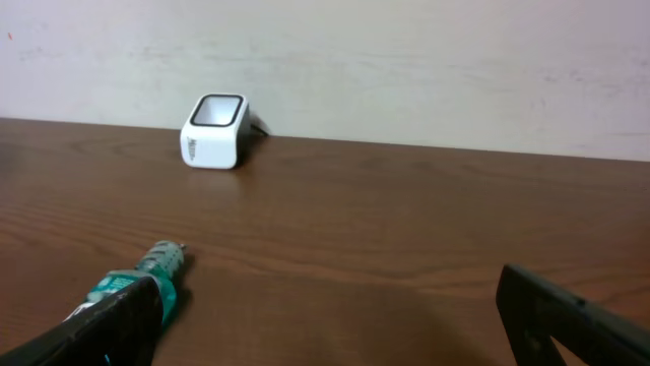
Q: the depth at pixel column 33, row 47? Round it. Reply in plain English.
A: In camera coordinates, pixel column 33, row 47 has a depth of 24 inches.
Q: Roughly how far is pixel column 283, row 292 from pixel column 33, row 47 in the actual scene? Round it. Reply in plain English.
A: Measured in 3D, the distance from pixel column 283, row 292 to pixel column 33, row 47 is 27 inches.
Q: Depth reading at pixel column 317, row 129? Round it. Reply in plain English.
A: From where the picture was taken, pixel column 317, row 129 is about 24 inches away.
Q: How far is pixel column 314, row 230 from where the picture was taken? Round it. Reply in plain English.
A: The distance from the camera to pixel column 314, row 230 is 15 inches.
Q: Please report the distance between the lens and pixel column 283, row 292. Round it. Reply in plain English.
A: The scene depth at pixel column 283, row 292 is 12 inches.
